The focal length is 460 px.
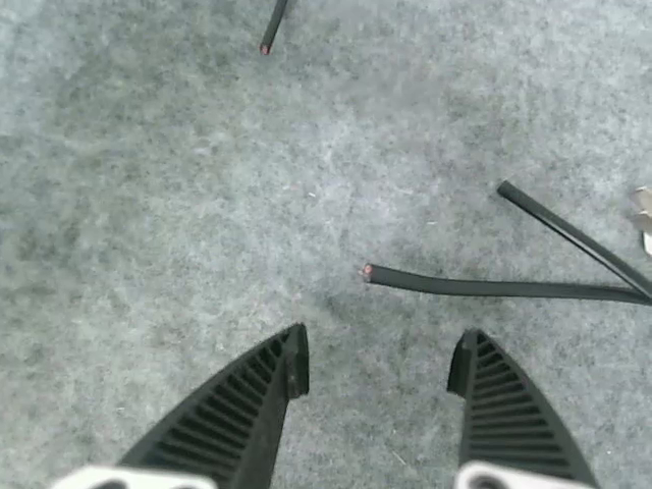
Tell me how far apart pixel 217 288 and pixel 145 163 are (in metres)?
0.044

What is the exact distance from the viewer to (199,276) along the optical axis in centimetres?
14.3

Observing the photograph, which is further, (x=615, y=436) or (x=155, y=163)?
(x=615, y=436)

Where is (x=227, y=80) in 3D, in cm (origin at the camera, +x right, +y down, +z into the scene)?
(-3.5, -5.3, 14.8)

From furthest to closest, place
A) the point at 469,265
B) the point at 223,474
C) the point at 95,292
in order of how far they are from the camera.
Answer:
the point at 469,265, the point at 95,292, the point at 223,474

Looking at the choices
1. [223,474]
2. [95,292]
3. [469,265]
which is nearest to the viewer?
[223,474]

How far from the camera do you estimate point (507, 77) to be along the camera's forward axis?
0.546 ft

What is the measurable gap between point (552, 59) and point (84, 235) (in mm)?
172

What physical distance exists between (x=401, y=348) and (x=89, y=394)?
97 mm

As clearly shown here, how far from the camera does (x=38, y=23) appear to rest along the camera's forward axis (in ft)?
0.454

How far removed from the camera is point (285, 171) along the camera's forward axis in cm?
15.0

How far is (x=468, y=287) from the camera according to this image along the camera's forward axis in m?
0.156

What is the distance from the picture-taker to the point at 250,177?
0.483 feet

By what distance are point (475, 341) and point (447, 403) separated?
5.3 centimetres

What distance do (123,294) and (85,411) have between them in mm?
35

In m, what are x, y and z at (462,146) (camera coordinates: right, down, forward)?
(0.044, -0.035, 0.161)

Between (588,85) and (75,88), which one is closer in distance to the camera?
(75,88)

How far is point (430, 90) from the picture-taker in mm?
161

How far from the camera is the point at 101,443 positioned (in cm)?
13.5

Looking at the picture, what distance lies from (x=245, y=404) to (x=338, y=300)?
2.41 inches

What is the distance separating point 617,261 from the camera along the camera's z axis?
16.6 cm

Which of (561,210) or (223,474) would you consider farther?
(561,210)

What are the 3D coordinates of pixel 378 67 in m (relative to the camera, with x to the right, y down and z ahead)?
(0.015, -0.061, 0.158)
